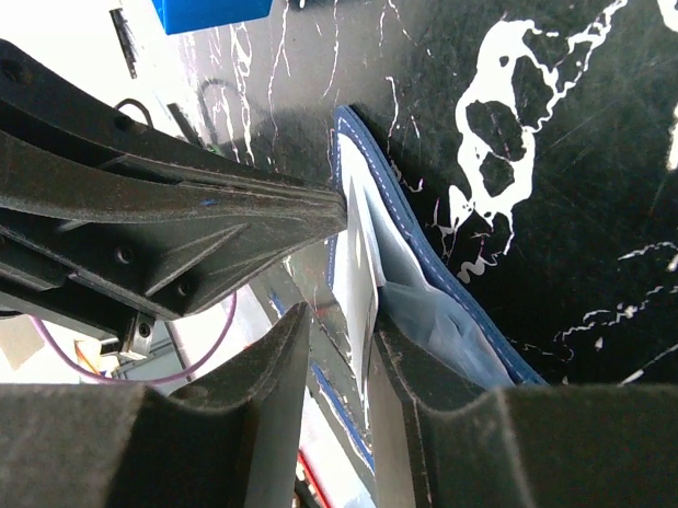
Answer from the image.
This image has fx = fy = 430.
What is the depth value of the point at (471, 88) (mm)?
approx. 94 millimetres
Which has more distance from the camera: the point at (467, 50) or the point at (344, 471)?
the point at (344, 471)
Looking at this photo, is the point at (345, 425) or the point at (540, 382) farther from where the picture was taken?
the point at (345, 425)
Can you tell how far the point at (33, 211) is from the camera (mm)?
approx. 115 millimetres
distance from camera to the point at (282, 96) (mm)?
approx. 187 millimetres
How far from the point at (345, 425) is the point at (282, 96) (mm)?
approx. 235 millimetres
